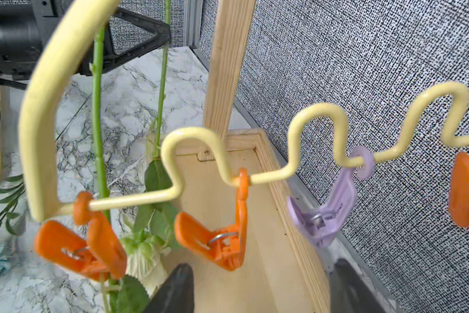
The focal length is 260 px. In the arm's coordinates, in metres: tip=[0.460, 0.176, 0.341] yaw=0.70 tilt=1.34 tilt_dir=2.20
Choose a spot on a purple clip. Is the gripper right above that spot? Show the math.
Purple clip: pixel (341, 199)
Going straight down, the gripper lands: below the image
Gap right in the image: about 0.039 m
Gap up in the image: about 0.038 m
Image right, in the arm's axes = (cos(yaw), sin(yaw)) = (cos(0.70), sin(0.70)) = (0.765, 0.644)
Image up, in the arm's axes = (-sin(yaw), cos(yaw)) = (-0.644, 0.765)
Move = gap right * image right + gap up * image up = 0.039 * (0.765, 0.644) + 0.038 * (-0.644, 0.765) = (0.005, 0.054) m
Target = tip + move = (0.460, 0.176) + (0.005, 0.054) = (0.465, 0.230) m
Distance to move = sqrt(0.005^2 + 0.054^2) = 0.054 m
Lined up (within 0.02 m)? 0.054 >= 0.02, so no
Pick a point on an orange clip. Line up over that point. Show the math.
Orange clip: pixel (96, 257)
Going straight down, the gripper lands: below the image
Gap right in the image: about -0.072 m
Gap up in the image: about 0.020 m
Image right, in the arm's axes = (cos(yaw), sin(yaw)) = (cos(0.70), sin(0.70)) = (0.765, 0.644)
Image up, in the arm's axes = (-sin(yaw), cos(yaw)) = (-0.644, 0.765)
Move = gap right * image right + gap up * image up = -0.072 * (0.765, 0.644) + 0.020 * (-0.644, 0.765) = (-0.068, -0.031) m
Target = tip + move = (0.460, 0.176) + (-0.068, -0.031) = (0.392, 0.145) m
Distance to move = sqrt((-0.068)^2 + (-0.031)^2) = 0.075 m
Lined up to begin with (within 0.02 m)? 0.075 >= 0.02, so no
